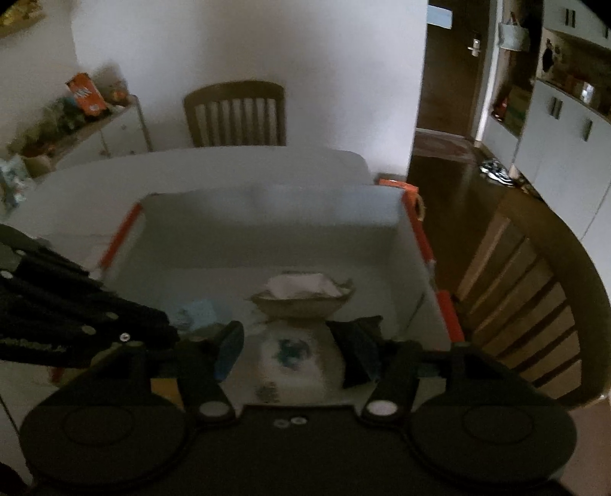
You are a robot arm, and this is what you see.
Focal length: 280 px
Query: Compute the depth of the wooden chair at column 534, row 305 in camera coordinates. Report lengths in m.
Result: 0.413 m.
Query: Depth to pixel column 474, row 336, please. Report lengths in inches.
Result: 23.5 in.
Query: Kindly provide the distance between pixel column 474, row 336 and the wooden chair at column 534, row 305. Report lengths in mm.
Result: 212 mm.
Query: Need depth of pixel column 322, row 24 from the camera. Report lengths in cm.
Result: 80.2 cm.
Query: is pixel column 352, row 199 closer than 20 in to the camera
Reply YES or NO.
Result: YES.
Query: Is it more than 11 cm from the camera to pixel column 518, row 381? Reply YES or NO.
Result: NO.
